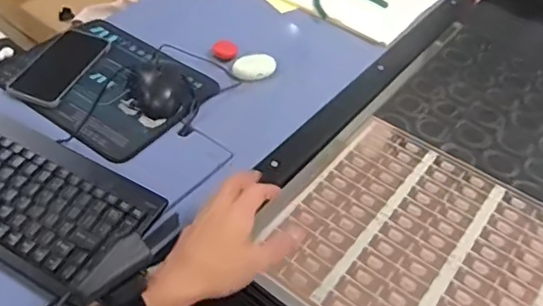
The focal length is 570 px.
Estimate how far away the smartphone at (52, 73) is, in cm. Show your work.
Edges: (91, 34), (25, 101)
Actual size across the view: about 12.9 cm
Size in pixels = sqrt((91 - 25)^2 + (101 - 34)^2) = 94 px
Distance from the camera = focal length * actual size / size in pixels = 570 * 12.9 / 94 = 78.2 cm
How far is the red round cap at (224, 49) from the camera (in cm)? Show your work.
Edges: (211, 50), (238, 50)
Actual size across the view: about 4.3 cm
Size in pixels = 238 - 211 = 27 px
Distance from the camera = focal length * actual size / size in pixels = 570 * 4.3 / 27 = 90.8 cm
